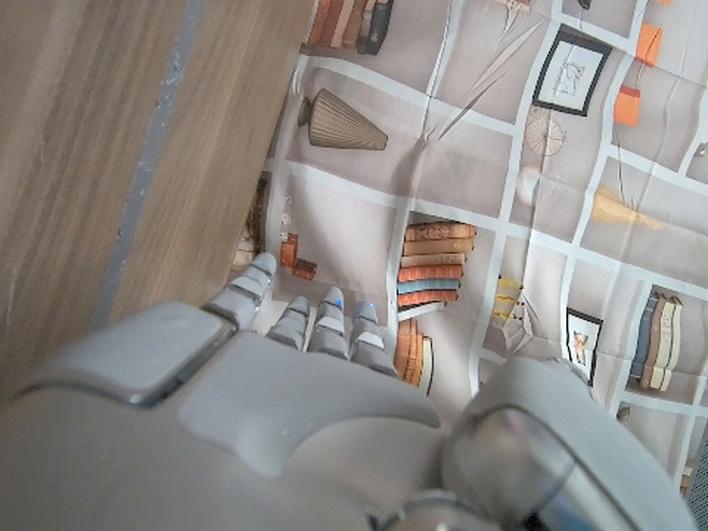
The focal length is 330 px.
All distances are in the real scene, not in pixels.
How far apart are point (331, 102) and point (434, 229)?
23.1cm

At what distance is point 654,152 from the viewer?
535mm

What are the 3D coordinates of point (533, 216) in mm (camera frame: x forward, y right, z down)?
(505, 280, -71)

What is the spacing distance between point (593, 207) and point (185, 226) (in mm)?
588

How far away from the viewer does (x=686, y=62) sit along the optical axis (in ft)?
1.766

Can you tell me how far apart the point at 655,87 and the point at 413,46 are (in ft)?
1.354

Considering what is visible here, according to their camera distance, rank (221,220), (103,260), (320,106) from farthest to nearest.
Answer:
(320,106) > (221,220) > (103,260)

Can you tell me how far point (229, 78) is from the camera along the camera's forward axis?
11.63 inches

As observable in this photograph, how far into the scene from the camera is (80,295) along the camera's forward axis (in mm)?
193

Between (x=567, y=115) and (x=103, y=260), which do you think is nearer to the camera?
(x=103, y=260)

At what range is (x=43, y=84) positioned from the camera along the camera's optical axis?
0.453 feet

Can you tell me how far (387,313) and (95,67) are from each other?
41.3cm

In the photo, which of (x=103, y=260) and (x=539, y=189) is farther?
(x=539, y=189)

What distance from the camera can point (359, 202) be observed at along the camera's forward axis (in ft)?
1.656

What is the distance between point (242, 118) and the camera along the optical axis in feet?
1.160

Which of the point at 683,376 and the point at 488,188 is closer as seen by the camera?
the point at 488,188

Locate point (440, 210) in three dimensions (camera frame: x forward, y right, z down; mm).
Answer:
(504, 134, -78)

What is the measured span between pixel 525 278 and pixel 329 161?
1.121ft

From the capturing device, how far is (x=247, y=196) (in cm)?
44.7

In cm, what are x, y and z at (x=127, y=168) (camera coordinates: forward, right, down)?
(20.1, -13.5, -5.3)

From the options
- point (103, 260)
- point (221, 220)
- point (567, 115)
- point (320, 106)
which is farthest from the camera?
point (567, 115)

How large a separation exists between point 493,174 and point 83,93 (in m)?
0.494

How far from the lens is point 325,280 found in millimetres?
494
